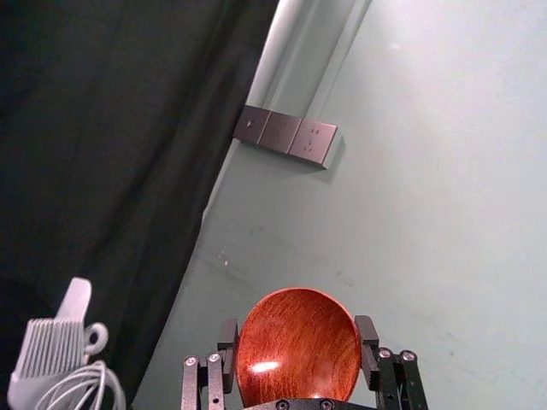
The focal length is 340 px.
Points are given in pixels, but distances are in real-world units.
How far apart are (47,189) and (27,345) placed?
590mm

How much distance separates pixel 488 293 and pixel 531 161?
0.228 metres

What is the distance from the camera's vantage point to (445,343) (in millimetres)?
565

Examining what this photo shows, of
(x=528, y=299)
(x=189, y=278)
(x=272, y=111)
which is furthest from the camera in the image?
(x=189, y=278)

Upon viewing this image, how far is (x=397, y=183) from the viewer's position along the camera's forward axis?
2.142 feet

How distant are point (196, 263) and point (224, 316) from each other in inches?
6.29

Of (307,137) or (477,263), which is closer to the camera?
(477,263)

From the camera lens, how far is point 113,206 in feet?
2.522

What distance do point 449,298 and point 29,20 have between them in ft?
2.848

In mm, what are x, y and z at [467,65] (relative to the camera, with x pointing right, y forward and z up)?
(363, 623, 263)

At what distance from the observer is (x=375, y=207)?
666 mm

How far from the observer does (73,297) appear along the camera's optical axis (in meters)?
0.231

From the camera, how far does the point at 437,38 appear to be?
0.659 meters

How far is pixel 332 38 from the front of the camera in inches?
30.73

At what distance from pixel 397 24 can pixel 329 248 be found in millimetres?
496

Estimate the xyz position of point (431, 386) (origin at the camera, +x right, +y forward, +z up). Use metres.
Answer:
(0.267, 0.563, -0.305)

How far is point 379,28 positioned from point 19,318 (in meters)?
0.912

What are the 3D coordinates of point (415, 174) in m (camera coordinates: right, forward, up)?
(0.272, 0.638, 0.060)

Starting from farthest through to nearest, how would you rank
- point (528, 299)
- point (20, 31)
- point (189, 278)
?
point (189, 278)
point (20, 31)
point (528, 299)

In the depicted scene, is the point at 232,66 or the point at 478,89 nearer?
the point at 478,89

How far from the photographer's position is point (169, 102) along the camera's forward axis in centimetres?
77.4

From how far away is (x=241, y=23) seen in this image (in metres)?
0.792
